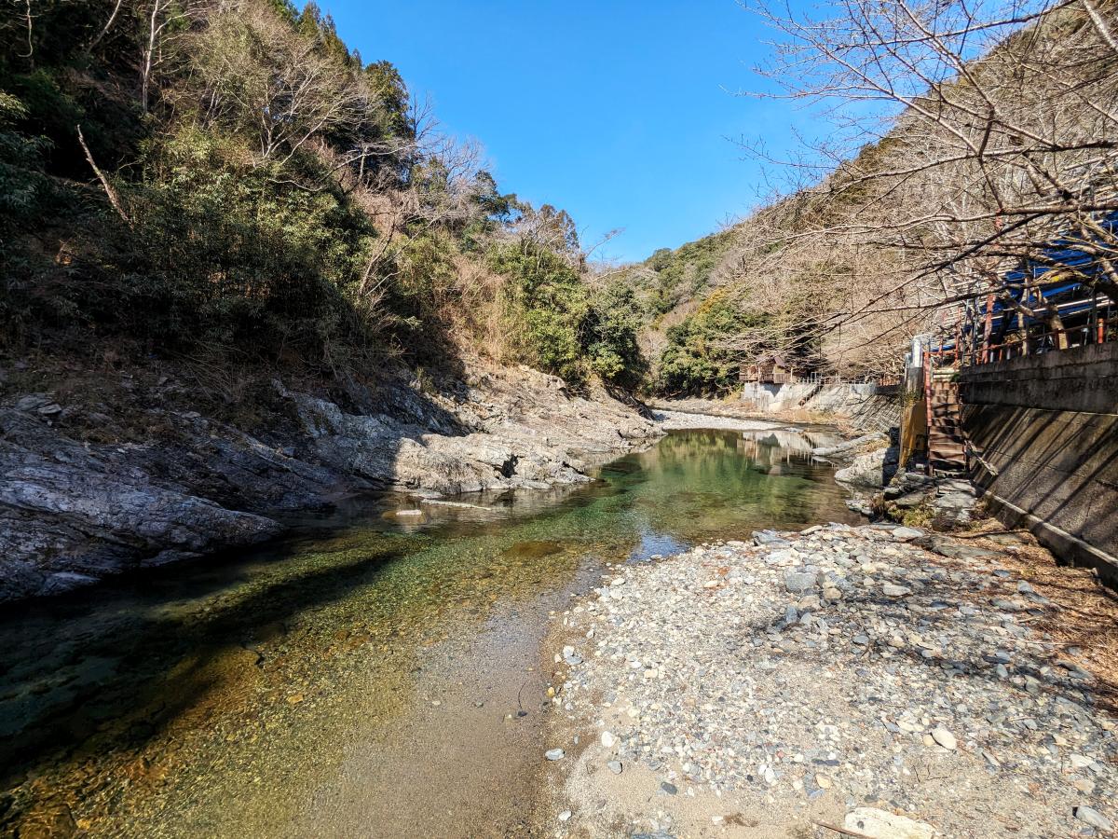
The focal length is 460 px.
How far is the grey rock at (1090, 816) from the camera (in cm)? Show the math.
Edges: (1074, 807), (1112, 827)
True size: about 25.9 cm
Apparent size = sqrt((1112 - 1074)^2 + (827 - 807)^2) = 43 px
Distance from the camera = focal length * true size / apparent size = 460 * 25.9 / 43 = 277.1 cm
